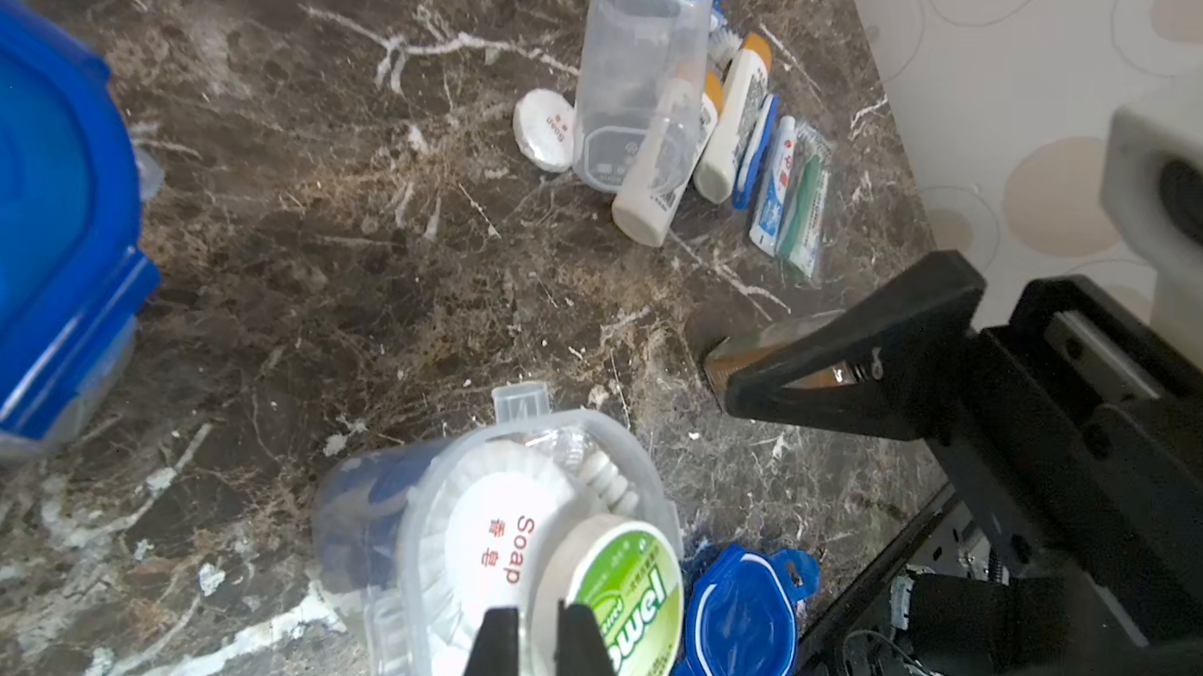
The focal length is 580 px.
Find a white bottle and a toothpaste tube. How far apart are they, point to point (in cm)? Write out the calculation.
White bottle: pixel (746, 79), depth ≈ 40.8 cm
Toothpaste tube: pixel (781, 158), depth ≈ 44.0 cm
Difference in the image plane ≈ 5.8 cm
Depth difference = 44.0 - 40.8 = 3.2 cm
Total distance = sqrt(difference in the image plane^2 + depth difference^2) = sqrt(5.8^2 + 3.2^2) = 6.6 cm
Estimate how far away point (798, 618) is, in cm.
38.4
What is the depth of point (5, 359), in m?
0.090
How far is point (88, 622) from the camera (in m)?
0.199
